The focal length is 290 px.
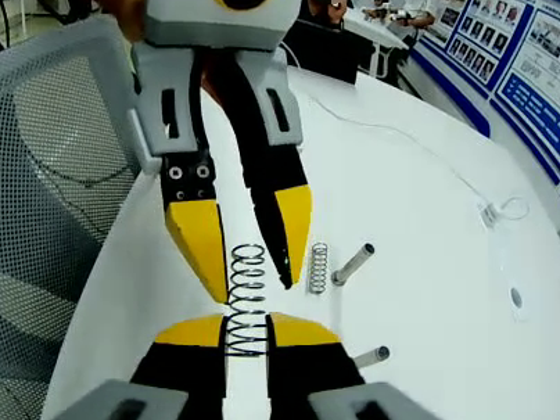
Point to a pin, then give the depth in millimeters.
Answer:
[354,264], 256 millimeters

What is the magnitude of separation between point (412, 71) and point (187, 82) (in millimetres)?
4591

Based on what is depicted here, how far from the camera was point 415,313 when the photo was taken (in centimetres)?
28.6

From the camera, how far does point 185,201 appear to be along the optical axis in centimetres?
12.1

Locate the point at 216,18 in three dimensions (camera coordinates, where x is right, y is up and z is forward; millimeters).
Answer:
(-27, 87, 110)

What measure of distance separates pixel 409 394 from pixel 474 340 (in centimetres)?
13.8

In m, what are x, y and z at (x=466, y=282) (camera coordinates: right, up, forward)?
(0.267, -0.109, 0.347)

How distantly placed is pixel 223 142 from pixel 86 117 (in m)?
0.175

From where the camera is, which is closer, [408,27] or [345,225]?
[345,225]

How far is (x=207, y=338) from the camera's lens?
84 millimetres

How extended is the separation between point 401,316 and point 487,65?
126.69 inches

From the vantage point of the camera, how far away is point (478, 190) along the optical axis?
1.817ft

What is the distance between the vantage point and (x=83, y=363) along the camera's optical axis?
0.154m

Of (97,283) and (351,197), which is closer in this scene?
(97,283)

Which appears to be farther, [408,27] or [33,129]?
[408,27]

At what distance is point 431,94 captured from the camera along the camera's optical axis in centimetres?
321.5

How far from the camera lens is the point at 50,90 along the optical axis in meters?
0.179

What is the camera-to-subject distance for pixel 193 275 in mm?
236
